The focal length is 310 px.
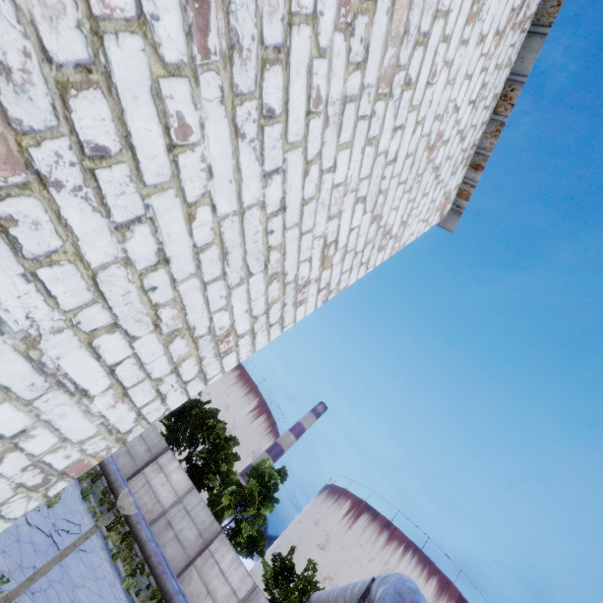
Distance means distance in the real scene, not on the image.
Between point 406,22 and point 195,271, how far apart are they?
306 cm

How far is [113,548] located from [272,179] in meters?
17.4

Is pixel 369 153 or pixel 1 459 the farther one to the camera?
pixel 369 153

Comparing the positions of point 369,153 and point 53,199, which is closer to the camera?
point 53,199

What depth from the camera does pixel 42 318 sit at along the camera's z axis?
82.7 inches

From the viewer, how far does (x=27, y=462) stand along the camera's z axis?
269 cm

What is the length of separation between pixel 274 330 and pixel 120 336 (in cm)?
216

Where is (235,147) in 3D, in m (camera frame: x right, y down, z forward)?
(-0.51, -1.19, 2.40)

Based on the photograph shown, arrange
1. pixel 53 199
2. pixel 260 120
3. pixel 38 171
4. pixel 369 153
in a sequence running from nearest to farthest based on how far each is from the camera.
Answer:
pixel 38 171, pixel 53 199, pixel 260 120, pixel 369 153

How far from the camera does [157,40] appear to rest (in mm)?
1696

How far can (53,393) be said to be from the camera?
8.18 ft

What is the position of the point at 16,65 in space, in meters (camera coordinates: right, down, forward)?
(-1.28, -1.06, 1.39)

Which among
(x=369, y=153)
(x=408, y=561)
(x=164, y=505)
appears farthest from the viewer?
(x=408, y=561)

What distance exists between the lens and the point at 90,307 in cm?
230

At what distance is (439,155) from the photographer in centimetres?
509

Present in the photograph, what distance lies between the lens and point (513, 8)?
4.15 meters

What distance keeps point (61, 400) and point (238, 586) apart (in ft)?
60.3

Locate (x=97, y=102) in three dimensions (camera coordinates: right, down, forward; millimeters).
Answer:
(-1094, -1068, 1666)

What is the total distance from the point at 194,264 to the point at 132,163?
97cm

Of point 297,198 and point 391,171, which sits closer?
point 297,198

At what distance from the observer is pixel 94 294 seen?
7.44ft

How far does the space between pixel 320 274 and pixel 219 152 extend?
2449 mm

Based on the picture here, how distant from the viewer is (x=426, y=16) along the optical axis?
3065 mm
